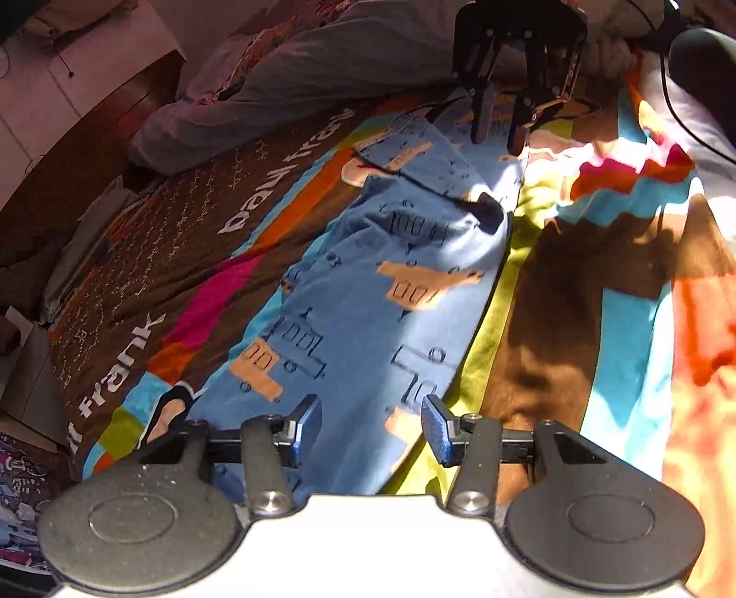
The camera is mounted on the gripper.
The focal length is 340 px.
In the comparison between point <373, 135> and point <516, 303>, the closer to the camera is point <516, 303>.
Comparing point <497, 441> with point <405, 214>, the nearer to the camera is point <497, 441>.
The Euclidean distance from point <373, 135> to point <516, 303> measures 434 millimetres.
Looking through the camera, point <147, 362> is about 389 millimetres away.
